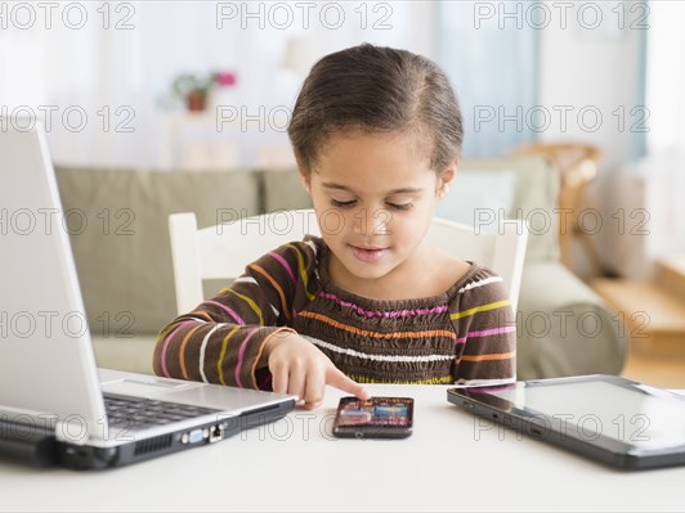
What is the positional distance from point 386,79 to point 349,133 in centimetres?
9

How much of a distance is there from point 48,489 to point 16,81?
563 cm

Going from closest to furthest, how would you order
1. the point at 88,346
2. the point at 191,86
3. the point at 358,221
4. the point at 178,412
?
the point at 88,346, the point at 178,412, the point at 358,221, the point at 191,86

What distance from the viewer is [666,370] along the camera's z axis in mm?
3713

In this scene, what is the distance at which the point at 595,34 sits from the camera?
5.81m

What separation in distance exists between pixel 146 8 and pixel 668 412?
18.3 feet

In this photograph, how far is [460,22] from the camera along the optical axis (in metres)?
5.86

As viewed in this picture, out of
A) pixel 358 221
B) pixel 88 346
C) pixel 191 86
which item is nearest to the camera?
pixel 88 346

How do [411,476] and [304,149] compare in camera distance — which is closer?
[411,476]

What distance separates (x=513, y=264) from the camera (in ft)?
4.55

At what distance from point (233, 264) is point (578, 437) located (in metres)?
0.83

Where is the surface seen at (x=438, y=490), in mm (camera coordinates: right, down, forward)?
(63, 154, 679)

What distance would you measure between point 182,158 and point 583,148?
2.26 m

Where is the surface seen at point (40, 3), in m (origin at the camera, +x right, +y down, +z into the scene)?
(-1.70, -1.43, 5.82)

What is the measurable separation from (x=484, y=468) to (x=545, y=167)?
2.24 metres

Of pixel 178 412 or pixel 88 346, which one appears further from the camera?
pixel 178 412

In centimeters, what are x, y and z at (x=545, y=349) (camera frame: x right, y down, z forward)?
(44, 20, 225)

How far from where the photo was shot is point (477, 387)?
3.06 feet

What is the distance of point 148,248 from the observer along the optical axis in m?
2.70

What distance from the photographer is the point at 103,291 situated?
268 cm

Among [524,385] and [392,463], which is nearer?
[392,463]

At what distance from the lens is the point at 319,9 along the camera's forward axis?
6.00 meters

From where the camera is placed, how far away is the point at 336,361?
1247 mm
